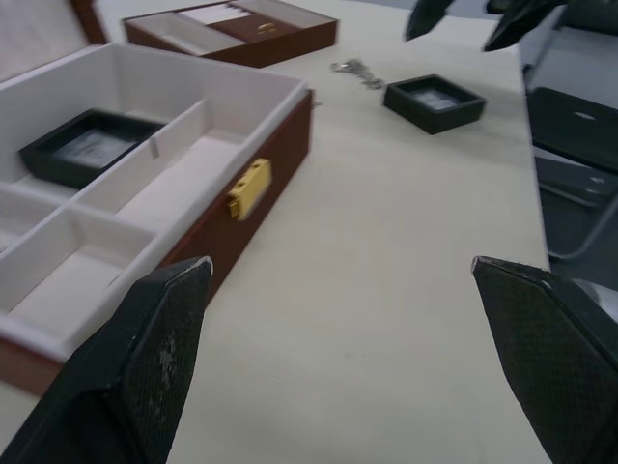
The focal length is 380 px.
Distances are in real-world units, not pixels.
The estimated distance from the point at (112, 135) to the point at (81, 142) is 0.9 in.
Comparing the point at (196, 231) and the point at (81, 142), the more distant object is the point at (81, 142).
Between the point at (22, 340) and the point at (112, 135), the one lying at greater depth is the point at (112, 135).
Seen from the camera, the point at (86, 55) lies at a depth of 11.1 in.
